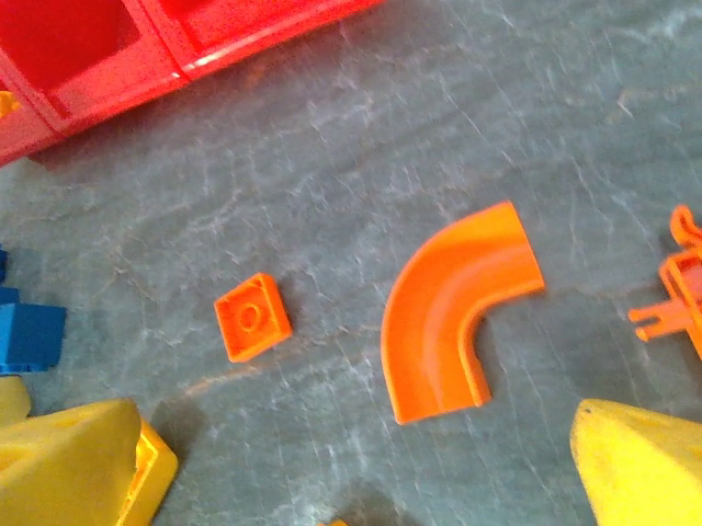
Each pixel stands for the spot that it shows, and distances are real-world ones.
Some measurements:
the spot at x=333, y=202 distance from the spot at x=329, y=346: 6.9 cm
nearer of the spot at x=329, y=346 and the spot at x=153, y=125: The spot at x=329, y=346
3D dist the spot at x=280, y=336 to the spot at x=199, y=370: 6.3 cm
